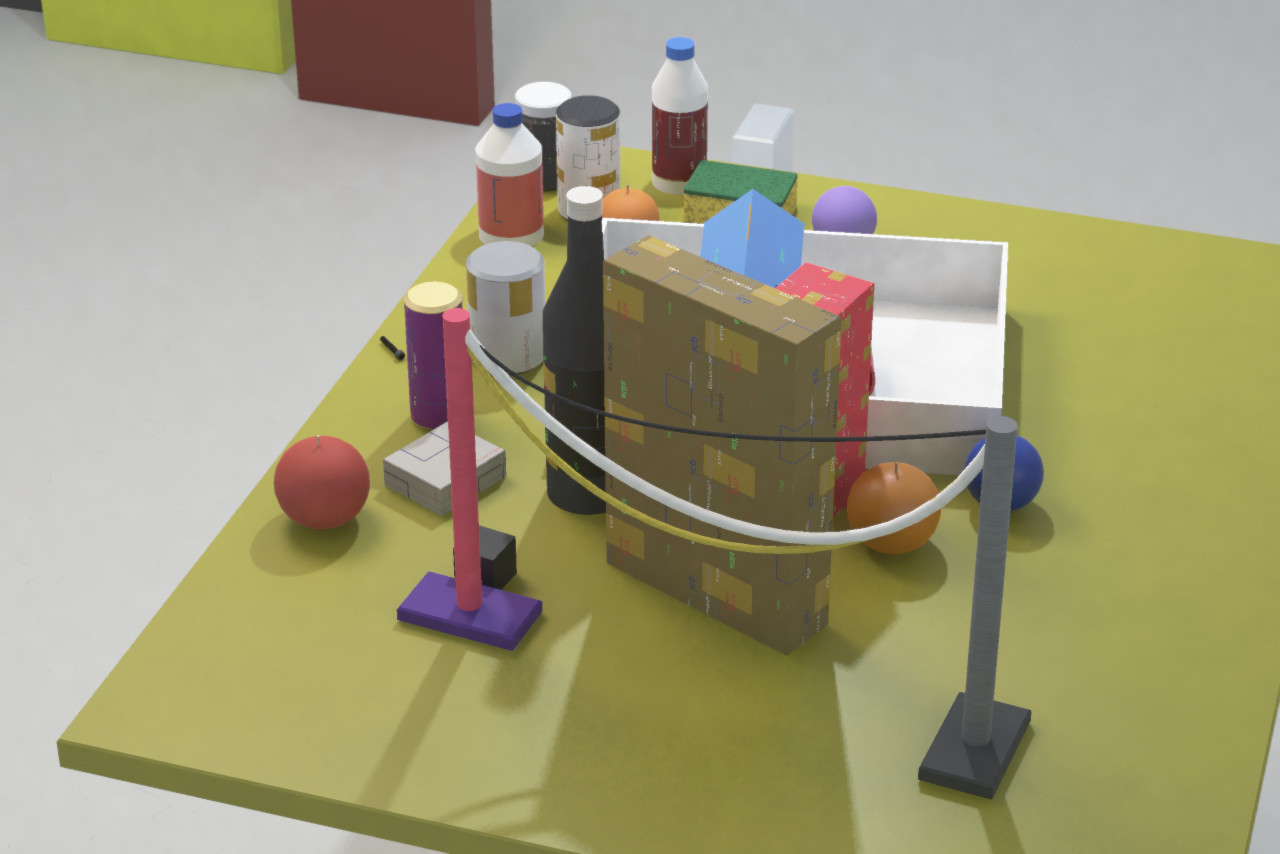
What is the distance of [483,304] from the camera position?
2589 mm

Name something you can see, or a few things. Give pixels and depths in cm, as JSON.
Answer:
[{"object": "bottle", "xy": [577, 355], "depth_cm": 234.6}]

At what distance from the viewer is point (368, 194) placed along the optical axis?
4598 mm

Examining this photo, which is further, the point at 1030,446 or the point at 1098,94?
the point at 1098,94

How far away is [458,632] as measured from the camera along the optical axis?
2.285 metres

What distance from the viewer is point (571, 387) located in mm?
2365

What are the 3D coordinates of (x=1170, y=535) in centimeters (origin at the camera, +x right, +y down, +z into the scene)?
(46.5, 9.5, 240.8)

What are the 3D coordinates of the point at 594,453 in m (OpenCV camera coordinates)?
(-0.036, 0.021, 2.162)

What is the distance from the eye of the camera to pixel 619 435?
2289 millimetres

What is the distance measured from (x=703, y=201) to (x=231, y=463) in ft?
4.213

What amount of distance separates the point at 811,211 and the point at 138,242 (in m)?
1.856

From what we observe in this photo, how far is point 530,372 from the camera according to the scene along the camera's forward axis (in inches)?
103.72

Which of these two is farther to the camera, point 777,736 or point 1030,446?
point 1030,446

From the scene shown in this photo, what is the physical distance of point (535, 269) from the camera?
2.583 m

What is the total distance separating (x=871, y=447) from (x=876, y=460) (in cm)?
1.5

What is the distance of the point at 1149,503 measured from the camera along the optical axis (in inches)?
96.40

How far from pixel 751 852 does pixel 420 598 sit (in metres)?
0.402

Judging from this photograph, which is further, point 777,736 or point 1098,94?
point 1098,94
